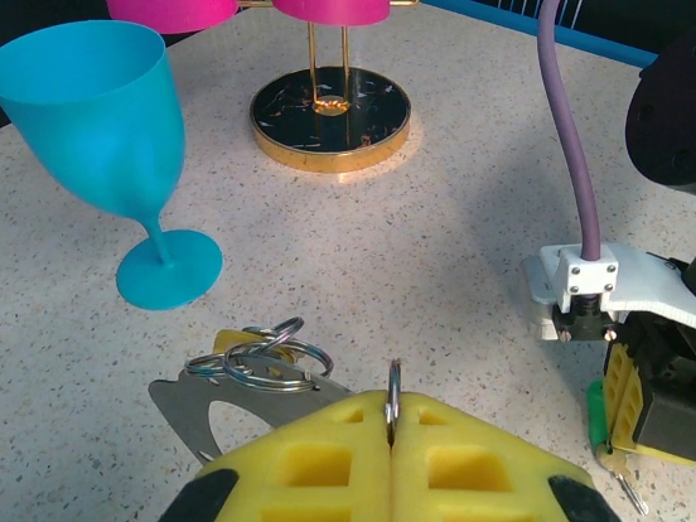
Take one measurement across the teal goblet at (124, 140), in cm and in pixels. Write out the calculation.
True size ≈ 18.1 cm
Edge pixels: (51, 27), (215, 279)
Size in pixels = √((215 - 51)² + (279 - 27)²) = 301 px
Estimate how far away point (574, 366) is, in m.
0.318
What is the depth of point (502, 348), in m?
0.326
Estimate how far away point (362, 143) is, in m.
0.437
